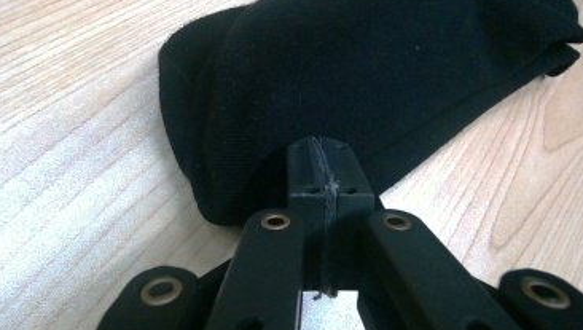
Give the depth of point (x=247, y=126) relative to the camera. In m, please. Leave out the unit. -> 0.092
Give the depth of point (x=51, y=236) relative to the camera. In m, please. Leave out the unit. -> 0.088
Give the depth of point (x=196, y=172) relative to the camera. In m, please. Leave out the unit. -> 0.088
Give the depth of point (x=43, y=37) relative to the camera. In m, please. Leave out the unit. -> 0.104
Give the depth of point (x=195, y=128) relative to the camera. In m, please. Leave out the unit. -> 0.091
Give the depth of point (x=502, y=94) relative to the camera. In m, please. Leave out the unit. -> 0.149
